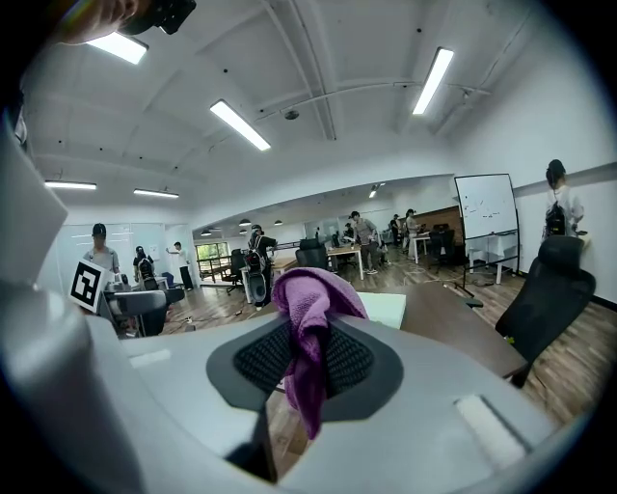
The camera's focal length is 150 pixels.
depth reading for pixel x=208, y=161:
333 cm
closer to camera (pixel x=432, y=278 vs pixel x=304, y=368):
Pixel x=304, y=368
range to pixel x=406, y=122:
221 cm
point-to-point distance pixel x=304, y=368–pixel x=208, y=161:
490 cm
pixel x=315, y=261 vs pixel x=197, y=190 farther:
Pixel x=197, y=190
pixel x=409, y=151 depth from viewpoint:
263 cm
pixel x=315, y=261 to pixel x=409, y=151 straight line:
322 cm
